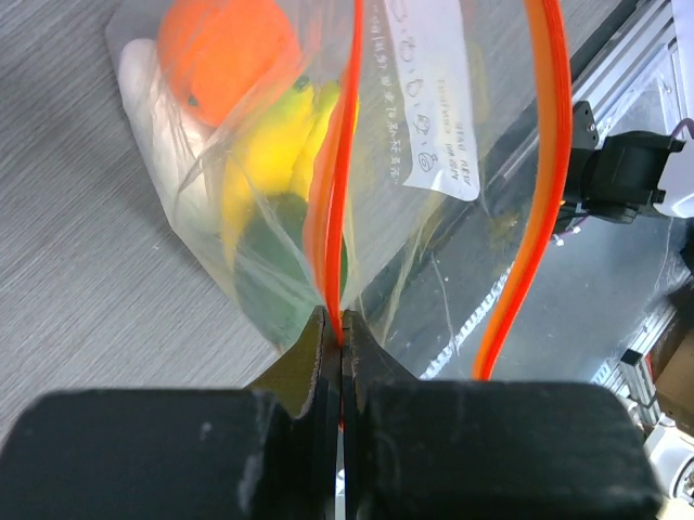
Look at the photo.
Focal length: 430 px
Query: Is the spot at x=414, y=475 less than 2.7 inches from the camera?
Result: Yep.
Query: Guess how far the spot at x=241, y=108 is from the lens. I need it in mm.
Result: 298
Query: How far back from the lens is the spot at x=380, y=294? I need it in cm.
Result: 44.9
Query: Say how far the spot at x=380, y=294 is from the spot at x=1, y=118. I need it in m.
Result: 0.334
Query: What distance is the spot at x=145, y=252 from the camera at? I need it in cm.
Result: 31.9
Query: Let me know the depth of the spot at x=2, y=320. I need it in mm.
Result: 283
